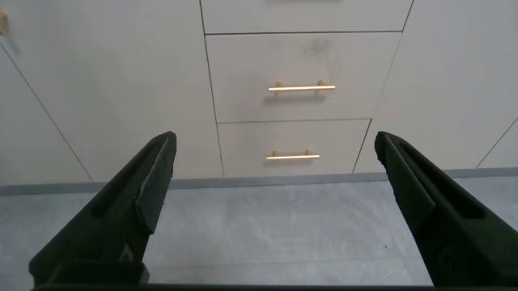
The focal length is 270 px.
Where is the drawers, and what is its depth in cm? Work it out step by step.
Position in the image: (301, 76)
Edges: (212, 79), (385, 74)
Size in the image = √((385 − 212)² + (79 − 74)²) = 173 px
Real size ≈ 42.4 cm
Depth = focal length × real size ÷ size in the image = 270 × 42.4 ÷ 173 = 66.2 cm
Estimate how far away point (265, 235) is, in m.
0.738
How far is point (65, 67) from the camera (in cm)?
57.5
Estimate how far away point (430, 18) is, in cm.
57.2
